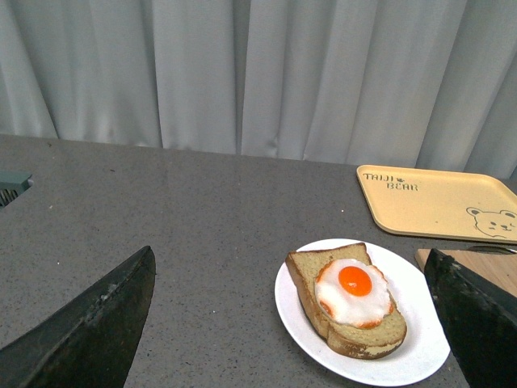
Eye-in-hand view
You're trying to reach the plate at (409, 369). Move left or right?
Answer: right
how far ahead along the gripper direction is the plate at (409, 369)
(Unit: cm)
Answer: 11
Please report the up or down distance, in the wrist camera image, between the gripper's pointing line and the plate at (409, 369). (Unit: cm)
Answer: 23 down
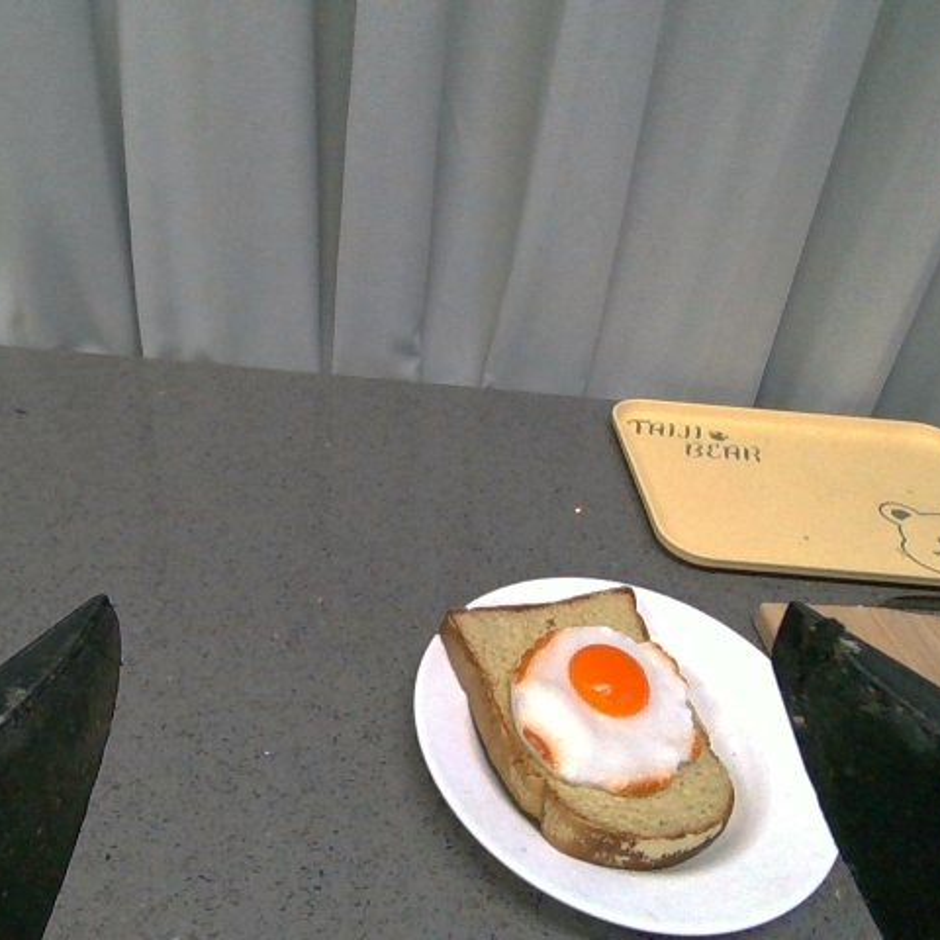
You're trying to reach the plate at (694, 895). Move left or right?
Answer: right
how far ahead along the gripper direction is the plate at (694, 895)
(Unit: cm)
Answer: 11
Please report the up or down distance, in the wrist camera image, between the gripper's pointing line and the plate at (694, 895). (Unit: cm)
Answer: 24 down
